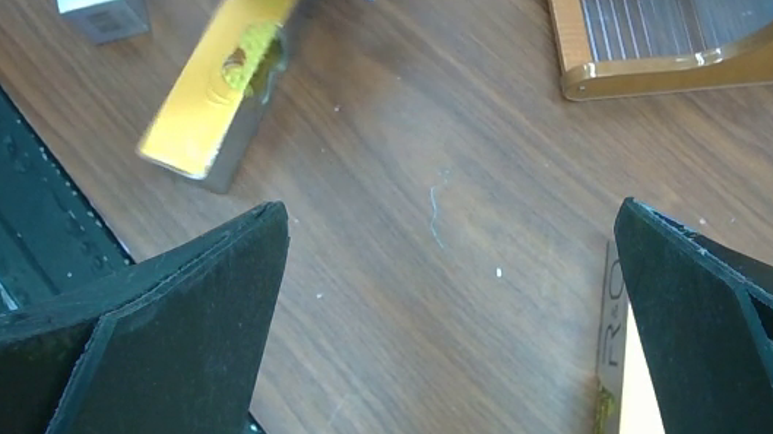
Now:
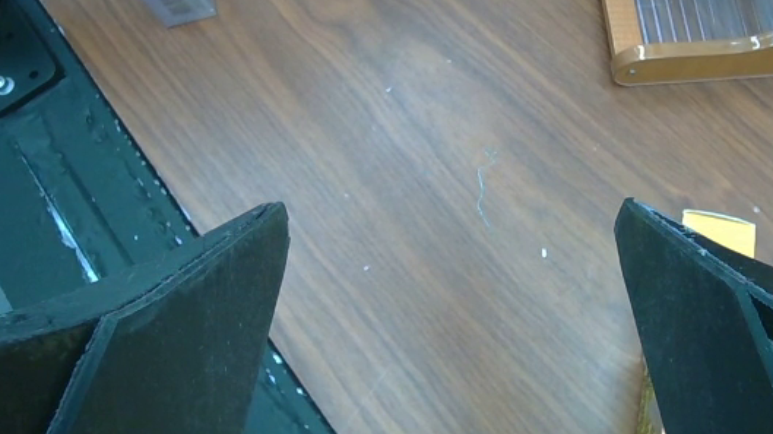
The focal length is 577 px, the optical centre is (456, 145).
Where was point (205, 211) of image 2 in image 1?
[146, 243]
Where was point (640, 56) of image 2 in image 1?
[591, 74]
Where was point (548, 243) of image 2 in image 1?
[503, 262]
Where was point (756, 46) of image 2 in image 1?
[700, 62]
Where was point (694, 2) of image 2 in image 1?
[641, 15]
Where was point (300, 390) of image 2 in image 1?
[254, 427]
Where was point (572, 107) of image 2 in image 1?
[523, 123]
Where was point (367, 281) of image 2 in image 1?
[320, 309]
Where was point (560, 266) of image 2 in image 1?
[515, 285]
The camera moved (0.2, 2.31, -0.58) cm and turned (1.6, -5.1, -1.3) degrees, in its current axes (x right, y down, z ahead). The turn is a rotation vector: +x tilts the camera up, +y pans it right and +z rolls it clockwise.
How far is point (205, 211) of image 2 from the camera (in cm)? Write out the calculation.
Same point in image 1: (146, 243)
Lens distortion: small
Corrected for the turn = (146, 243) rotated by (-1.6, 5.1, 1.3) degrees = (206, 249)
Disparity in y = 249 − 211 = 38 px
Pixels from centre = 249 − 145 = 104 px
Depth = (focal length × move down − pixels from centre × move ahead) ÷ disparity = (577 × 2.31 − 104 × (-0.58)) ÷ 38 = (1332.87 − (-60.32)) ÷ 38 = 1393.19 ÷ 38 = 36.7 cm
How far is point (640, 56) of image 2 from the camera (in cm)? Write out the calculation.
Same point in image 1: (591, 74)
Lens distortion: small
Corrected for the turn = (591, 74) rotated by (-1.6, 5.1, 1.3) degrees = (647, 92)
Disparity in y = 92 − 56 = 36 px
Pixels from centre = 92 − 145 = -53 px
Depth = (focal length × move down − pixels from centre × move ahead) ÷ disparity = (577 × 2.31 − (-53) × (-0.58)) ÷ 36 = (1332.87 − 30.74) ÷ 36 = 1302.13 ÷ 36 = 36.2 cm
